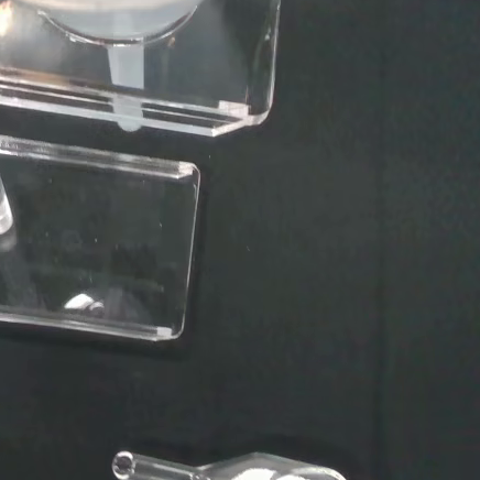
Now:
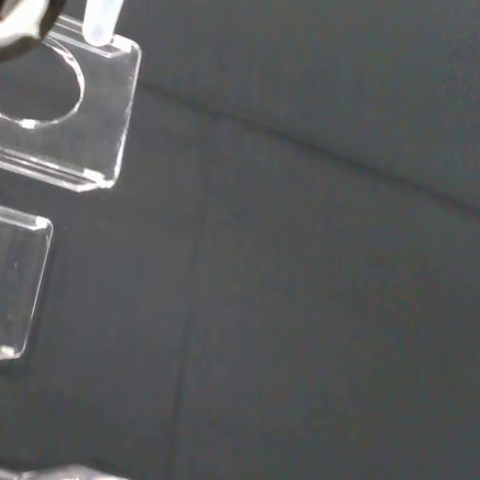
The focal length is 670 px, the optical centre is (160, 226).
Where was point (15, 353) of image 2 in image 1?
[174, 334]
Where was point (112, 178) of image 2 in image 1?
[263, 110]
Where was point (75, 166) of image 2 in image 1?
[206, 100]
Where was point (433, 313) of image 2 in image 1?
out of view
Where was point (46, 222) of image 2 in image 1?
[191, 167]
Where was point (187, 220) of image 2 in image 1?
[367, 139]
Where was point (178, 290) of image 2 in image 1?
[366, 229]
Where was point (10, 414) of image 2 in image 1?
[178, 404]
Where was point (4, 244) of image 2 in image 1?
[145, 201]
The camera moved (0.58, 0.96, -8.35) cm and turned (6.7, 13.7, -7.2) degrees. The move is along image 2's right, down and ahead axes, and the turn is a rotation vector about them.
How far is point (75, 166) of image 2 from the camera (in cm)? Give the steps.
Same point in image 1: (206, 100)
Lens distortion: small
With the camera's turn undone = (206, 100) rotated by (-6.7, -13.7, 7.2) degrees = (56, 176)
Parallax in x = 56 - 75 = -19 px
Pixels from centre = 56 - 160 = -104 px
Depth = (focal length · move right - pixels from centre · move ahead) / parallax = (670 · 0.58 - (-104) · (-8.35)) / (-19) = (388.6 - 868.4) / (-19) = -479.8 / (-19) = 25.3 cm
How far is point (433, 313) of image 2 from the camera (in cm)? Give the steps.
Same point in image 1: out of view, so can't triangulate
Estimated depth ≈ 53.2 cm
